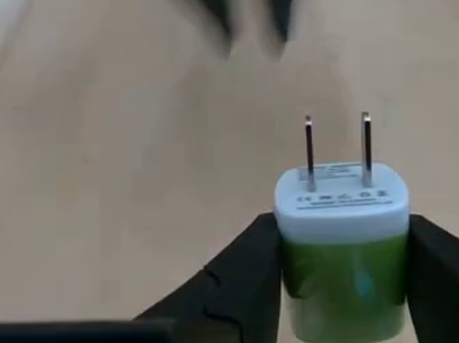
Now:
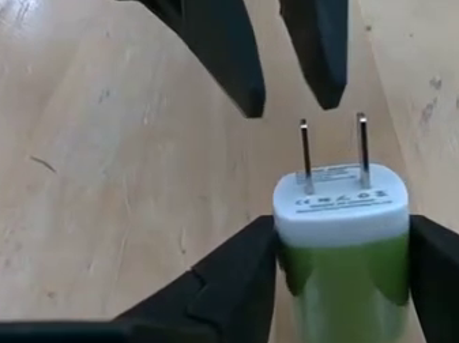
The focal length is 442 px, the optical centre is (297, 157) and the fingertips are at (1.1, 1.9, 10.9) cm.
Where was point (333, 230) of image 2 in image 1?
[335, 228]
